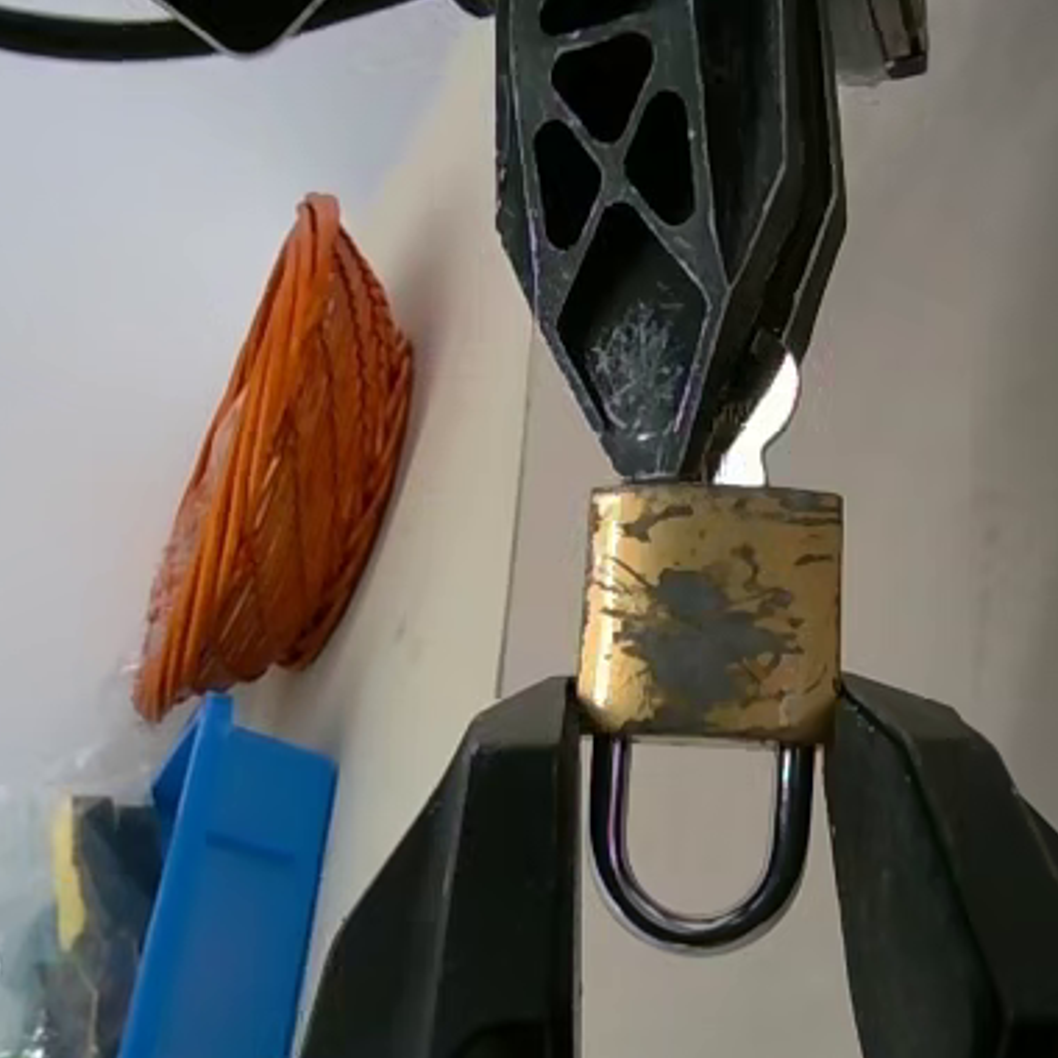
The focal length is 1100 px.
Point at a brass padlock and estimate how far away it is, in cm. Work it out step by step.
Position in the image: (714, 583)
Opposite edges: (587, 605), (840, 618)
Apparent size = sqrt((840 - 587)^2 + (618 - 605)^2) = 253 px
Physical size ≈ 2.1 cm
Depth = focal length * physical size / apparent size = 1100 * 2.1 / 253 = 9.1 cm
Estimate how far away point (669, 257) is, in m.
0.098
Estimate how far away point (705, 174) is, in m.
0.093
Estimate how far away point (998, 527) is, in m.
0.151
